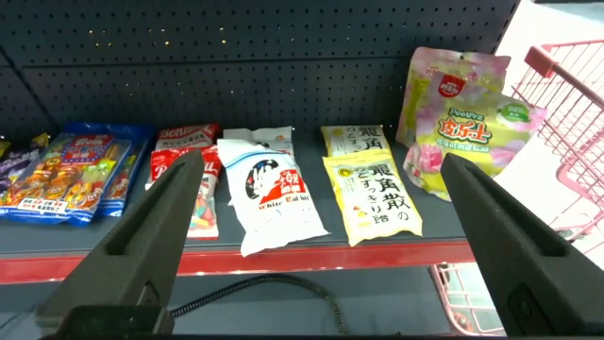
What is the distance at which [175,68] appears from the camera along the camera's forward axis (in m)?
0.540

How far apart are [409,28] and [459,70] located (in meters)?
0.111

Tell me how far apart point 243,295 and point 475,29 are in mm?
746

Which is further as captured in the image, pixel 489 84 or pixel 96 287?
pixel 489 84

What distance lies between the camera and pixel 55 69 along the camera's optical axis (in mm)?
527

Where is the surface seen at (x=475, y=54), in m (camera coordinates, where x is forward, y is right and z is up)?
(0.519, 0.292, 0.205)

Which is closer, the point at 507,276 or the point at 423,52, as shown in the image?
the point at 507,276

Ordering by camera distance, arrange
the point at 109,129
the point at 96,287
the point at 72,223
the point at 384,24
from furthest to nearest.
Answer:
the point at 109,129
the point at 384,24
the point at 72,223
the point at 96,287

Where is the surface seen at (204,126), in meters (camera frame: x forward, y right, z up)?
(0.609, -0.193, 0.098)

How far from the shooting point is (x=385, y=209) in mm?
485

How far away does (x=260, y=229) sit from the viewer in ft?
1.445

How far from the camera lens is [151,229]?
0.089m

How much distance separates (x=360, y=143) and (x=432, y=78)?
0.168 meters

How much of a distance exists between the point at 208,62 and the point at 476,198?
0.529 m

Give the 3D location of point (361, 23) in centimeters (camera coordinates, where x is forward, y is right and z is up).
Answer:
(50.6, 9.8, 25.1)

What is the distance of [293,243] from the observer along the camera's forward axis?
1.484 feet

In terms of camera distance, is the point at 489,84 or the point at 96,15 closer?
the point at 96,15

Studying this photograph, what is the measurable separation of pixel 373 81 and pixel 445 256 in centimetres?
33.2

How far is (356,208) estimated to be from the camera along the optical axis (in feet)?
1.604

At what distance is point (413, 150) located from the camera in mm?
536

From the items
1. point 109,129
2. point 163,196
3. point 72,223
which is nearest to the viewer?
point 163,196

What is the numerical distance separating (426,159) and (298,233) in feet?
0.814

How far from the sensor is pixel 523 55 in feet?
1.827
